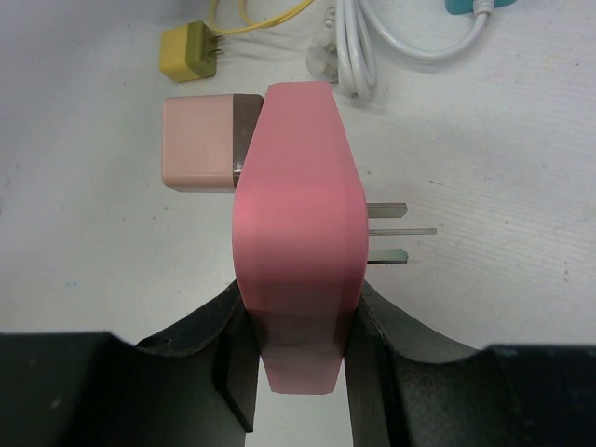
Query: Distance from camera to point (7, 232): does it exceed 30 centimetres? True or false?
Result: True.
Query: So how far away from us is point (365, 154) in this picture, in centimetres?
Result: About 27.5 centimetres.
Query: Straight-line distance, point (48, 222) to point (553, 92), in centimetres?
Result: About 46.4 centimetres.
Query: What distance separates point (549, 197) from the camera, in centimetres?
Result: About 23.1 centimetres.
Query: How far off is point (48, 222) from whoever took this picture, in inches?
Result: About 15.0 inches.
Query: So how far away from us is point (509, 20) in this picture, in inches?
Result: About 9.9 inches.
